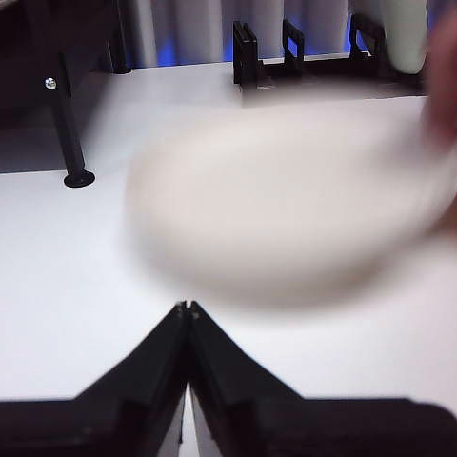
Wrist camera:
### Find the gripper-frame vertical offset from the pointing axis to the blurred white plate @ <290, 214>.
The TCP, moving up or down in the end effector's frame to center on the blurred white plate @ <290, 214>, needs to go 3.6 cm down.

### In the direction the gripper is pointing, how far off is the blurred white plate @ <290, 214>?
The blurred white plate @ <290, 214> is 20.6 cm ahead.

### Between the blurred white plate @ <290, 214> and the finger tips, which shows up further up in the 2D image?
The blurred white plate @ <290, 214> is further up in the 2D image.

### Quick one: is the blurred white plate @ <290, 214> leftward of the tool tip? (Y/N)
N

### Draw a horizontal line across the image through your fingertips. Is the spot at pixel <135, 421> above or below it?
In the image, the spot at pixel <135, 421> is below the fingertips.

